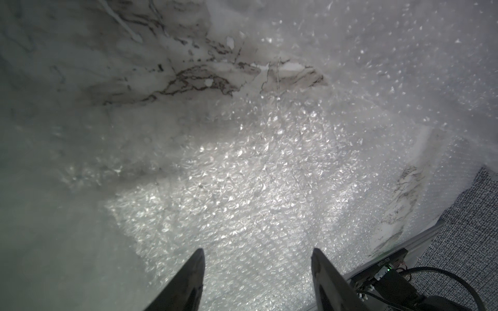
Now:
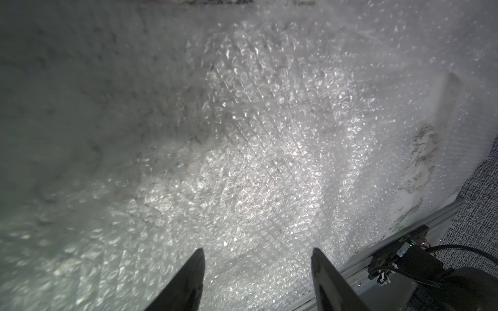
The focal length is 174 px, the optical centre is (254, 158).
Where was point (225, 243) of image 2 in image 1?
hidden
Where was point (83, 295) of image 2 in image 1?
out of view
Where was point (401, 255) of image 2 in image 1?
[378, 278]
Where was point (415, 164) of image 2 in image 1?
[397, 200]
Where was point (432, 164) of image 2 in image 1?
[414, 198]
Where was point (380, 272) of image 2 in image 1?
[358, 293]
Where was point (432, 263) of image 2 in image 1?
[405, 290]
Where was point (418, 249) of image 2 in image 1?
[394, 273]
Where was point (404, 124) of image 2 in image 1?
[389, 168]
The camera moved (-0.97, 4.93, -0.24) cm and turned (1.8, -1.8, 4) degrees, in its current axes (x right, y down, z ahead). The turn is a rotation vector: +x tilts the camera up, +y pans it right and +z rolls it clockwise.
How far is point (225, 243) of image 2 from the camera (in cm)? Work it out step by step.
Match in image 1: hidden, so can't triangulate
Depth ≈ 17.0 cm
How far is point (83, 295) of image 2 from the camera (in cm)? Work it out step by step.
Match in image 1: out of view, so can't triangulate
Depth ≈ 12.8 cm
